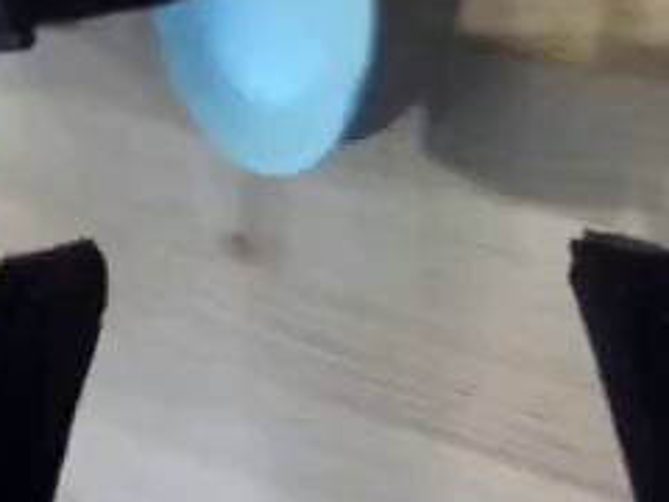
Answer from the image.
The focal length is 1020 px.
The estimated depth of the surface at (268, 428) from the camera is 39.2cm.
The surface at (110, 174) lies at roughly 38.7cm from the camera.
When the surface at (425, 257) and the surface at (146, 411) are compared by distance to the camera, the closer is the surface at (425, 257).
The real-world distance between the surface at (419, 442) and the surface at (146, 411) is approximately 12.1cm.
The surface at (419, 442) appears at a camera distance of 36.1cm.
The surface at (146, 57) is at a depth of 36.2cm.
The surface at (232, 447) sits 40.4cm from the camera.
